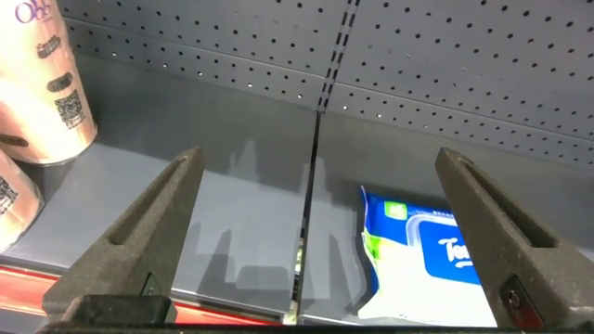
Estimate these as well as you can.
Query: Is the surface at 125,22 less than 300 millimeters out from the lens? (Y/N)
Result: N.
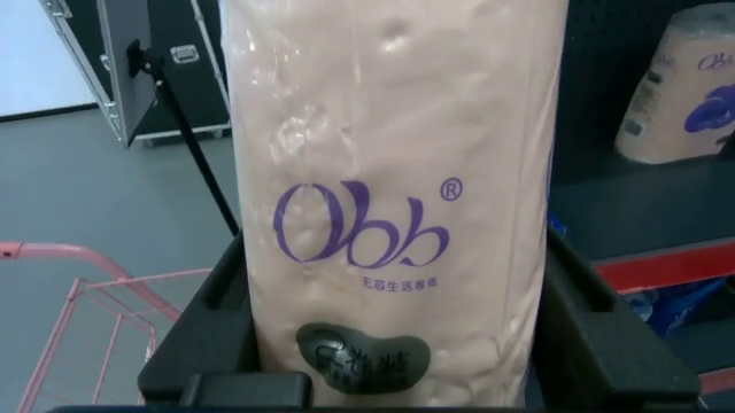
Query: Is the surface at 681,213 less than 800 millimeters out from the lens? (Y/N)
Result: Y.
